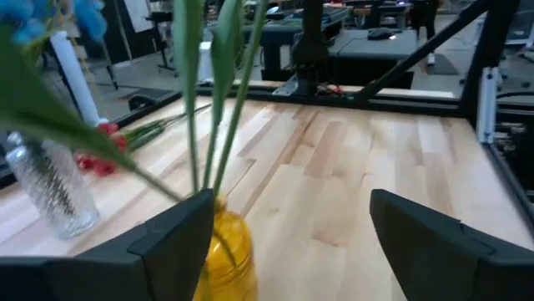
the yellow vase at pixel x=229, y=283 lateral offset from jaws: 0.038 m left
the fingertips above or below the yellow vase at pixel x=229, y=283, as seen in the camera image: above
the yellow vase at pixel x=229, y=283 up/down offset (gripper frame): 0.093 m down
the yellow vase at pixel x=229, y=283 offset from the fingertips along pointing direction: 0.048 m
